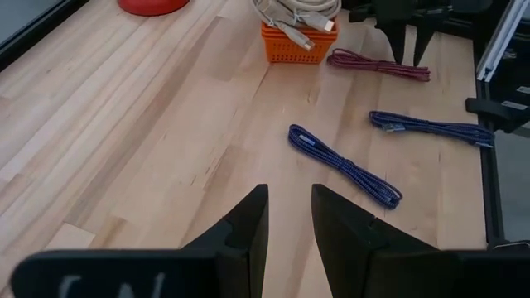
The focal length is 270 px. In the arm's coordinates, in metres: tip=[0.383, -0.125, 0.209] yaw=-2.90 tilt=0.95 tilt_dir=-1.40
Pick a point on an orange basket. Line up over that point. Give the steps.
Orange basket: at (284, 50)
Where the gripper would land: (260, 281)
Gap right in the image ≈ 0.031 m
Gap up in the image ≈ 0.322 m
Image right, in the arm's axes = (cos(yaw), sin(yaw)) = (cos(-2.90), sin(-2.90)) = (-0.971, -0.239)
Image up, in the arm's axes = (-sin(yaw), cos(yaw)) = (0.239, -0.971)
Move = gap right · image right + gap up · image up = 0.031 · (-0.971, -0.239) + 0.322 · (0.239, -0.971) = (0.047, -0.320) m
New position = tip + move = (0.383, -0.125) + (0.047, -0.320) = (0.430, -0.445) m
Length of the move = √(0.047² + (-0.320)²) = 0.323 m
Already lined up (within 0.02 m)? 0.323 ≥ 0.02, so no
